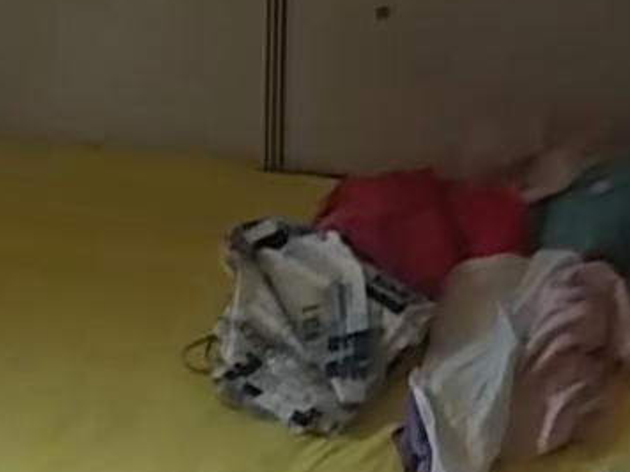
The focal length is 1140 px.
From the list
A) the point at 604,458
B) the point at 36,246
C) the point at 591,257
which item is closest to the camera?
the point at 604,458

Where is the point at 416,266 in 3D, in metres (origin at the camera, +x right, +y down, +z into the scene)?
(0.131, 0.039, 1.467)

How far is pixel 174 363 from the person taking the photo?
1.498 metres

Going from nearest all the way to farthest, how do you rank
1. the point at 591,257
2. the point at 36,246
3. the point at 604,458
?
the point at 604,458, the point at 591,257, the point at 36,246

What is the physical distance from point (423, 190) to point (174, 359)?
0.405 m

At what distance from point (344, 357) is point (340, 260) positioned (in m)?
0.130

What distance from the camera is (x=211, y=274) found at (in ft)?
5.095

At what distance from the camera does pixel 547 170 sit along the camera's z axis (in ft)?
5.076

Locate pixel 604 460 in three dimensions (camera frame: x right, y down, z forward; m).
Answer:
(0.309, 0.240, 1.217)

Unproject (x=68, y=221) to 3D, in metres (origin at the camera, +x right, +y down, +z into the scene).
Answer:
(-0.383, -0.022, 1.786)

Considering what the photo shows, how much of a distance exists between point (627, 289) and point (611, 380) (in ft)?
0.406

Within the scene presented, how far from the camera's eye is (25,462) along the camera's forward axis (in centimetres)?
135.4

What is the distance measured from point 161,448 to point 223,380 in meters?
0.117

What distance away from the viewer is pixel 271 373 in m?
1.378

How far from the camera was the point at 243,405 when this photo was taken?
1.384 metres

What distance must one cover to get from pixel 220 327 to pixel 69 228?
0.450m

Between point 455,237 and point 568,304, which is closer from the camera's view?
point 568,304

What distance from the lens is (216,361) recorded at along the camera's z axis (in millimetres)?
1433

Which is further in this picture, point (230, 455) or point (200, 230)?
point (200, 230)

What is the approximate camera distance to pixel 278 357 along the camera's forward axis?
1390 millimetres

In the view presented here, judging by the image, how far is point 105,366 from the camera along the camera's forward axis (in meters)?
1.513

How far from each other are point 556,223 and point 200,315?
0.488 metres

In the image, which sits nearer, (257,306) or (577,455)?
(577,455)
